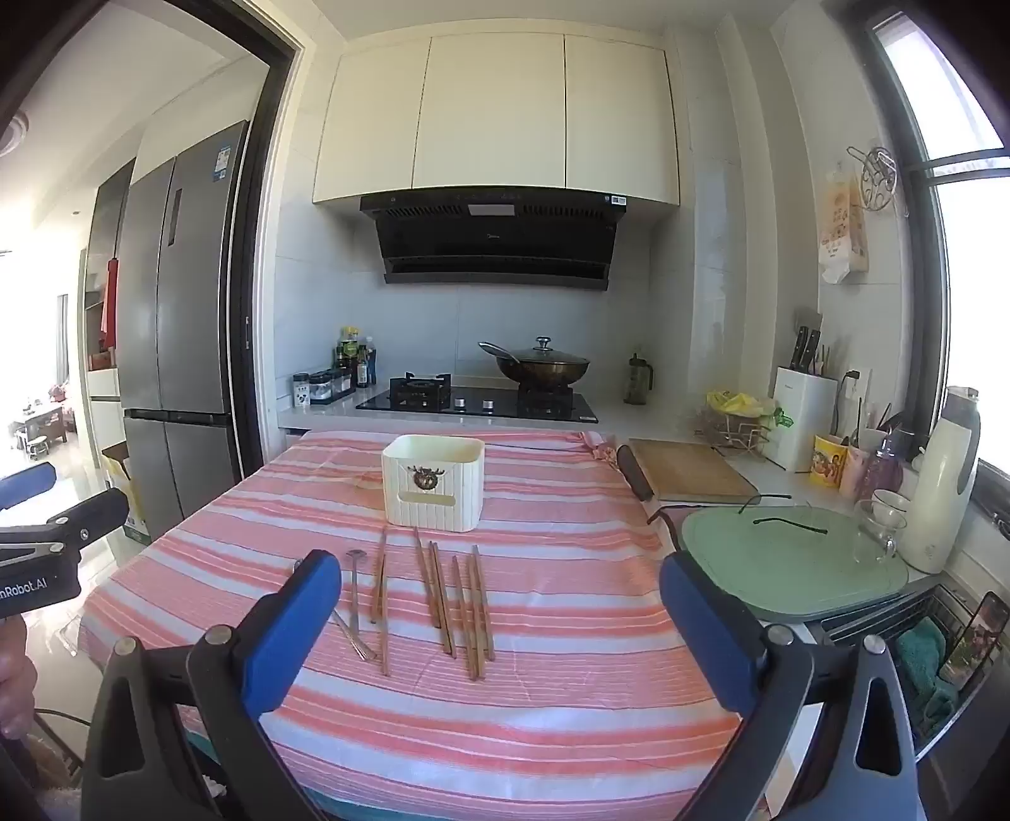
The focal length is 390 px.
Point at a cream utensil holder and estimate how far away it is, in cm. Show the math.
Location: (433, 477)
Edges: (383, 482), (483, 484)
Span in the image = sqrt((483 - 383)^2 + (484 - 482)^2) = 100 px
Physical span ≈ 16.4 cm
Depth = focal length * physical span / span in the image = 390 * 16.4 / 100 = 64.0 cm
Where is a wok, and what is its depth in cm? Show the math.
Location: (545, 369)
Edges: (499, 367), (587, 359)
Span in the image = sqrt((587 - 499)^2 + (367 - 359)^2) = 88 px
Physical span ≈ 29.1 cm
Depth = focal length * physical span / span in the image = 390 * 29.1 / 88 = 129.0 cm
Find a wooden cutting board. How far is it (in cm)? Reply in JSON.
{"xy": [682, 472], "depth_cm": 70.4}
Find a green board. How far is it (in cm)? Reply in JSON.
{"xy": [794, 574], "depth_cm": 37.2}
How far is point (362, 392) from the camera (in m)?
1.42
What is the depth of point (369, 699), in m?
0.30
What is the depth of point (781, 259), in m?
0.76
